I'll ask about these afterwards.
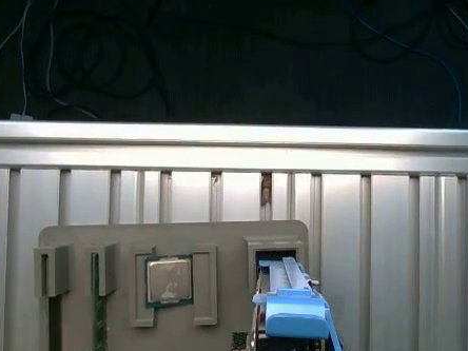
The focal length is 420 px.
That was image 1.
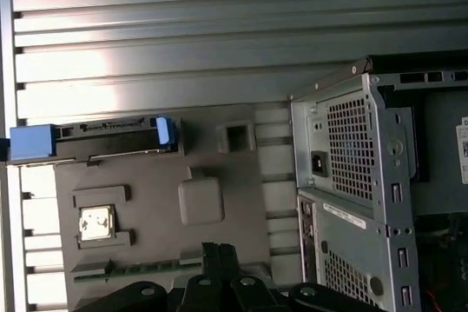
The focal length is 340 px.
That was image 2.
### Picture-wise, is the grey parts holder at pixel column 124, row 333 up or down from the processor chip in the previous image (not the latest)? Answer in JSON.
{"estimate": "down"}

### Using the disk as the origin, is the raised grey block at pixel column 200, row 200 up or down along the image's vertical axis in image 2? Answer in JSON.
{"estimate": "down"}

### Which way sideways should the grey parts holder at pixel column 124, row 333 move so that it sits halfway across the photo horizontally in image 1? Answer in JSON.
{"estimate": "right"}

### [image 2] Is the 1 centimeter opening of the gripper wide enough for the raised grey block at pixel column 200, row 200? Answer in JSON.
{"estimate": false}

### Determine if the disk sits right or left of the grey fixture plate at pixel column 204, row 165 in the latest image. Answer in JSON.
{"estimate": "left"}

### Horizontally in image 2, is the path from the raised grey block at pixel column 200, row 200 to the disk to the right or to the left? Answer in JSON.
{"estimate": "left"}

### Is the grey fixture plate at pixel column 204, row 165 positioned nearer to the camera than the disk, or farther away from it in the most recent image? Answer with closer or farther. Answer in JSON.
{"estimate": "farther"}

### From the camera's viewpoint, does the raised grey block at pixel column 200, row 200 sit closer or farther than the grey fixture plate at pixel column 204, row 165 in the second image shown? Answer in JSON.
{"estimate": "closer"}

